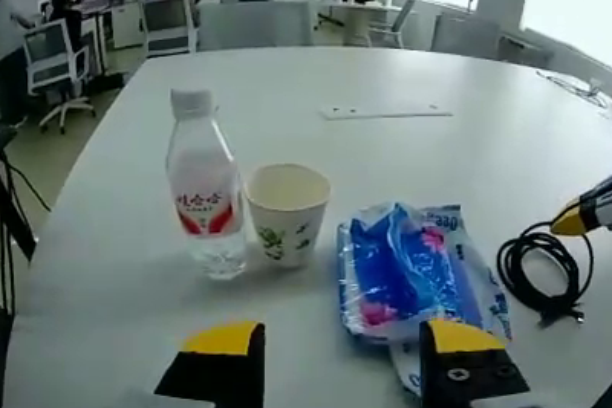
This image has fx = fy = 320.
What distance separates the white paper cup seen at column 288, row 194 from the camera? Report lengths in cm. The white paper cup seen at column 288, row 194 sits 29.5 cm from the camera.
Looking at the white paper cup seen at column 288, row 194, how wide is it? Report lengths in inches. The breadth of the white paper cup seen at column 288, row 194 is about 2.3 in.
